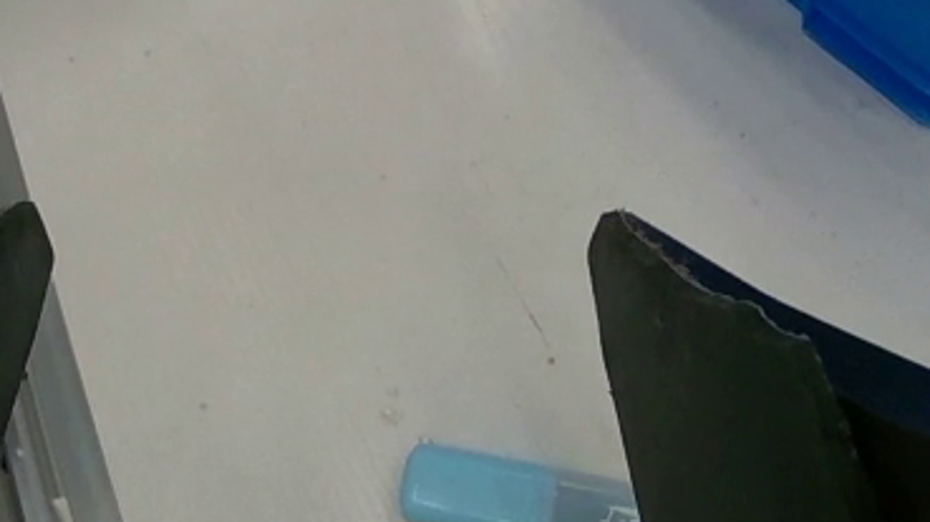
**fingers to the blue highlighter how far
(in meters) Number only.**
0.173

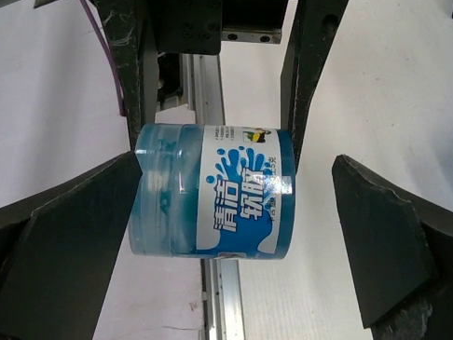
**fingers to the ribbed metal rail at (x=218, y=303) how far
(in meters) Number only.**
0.293

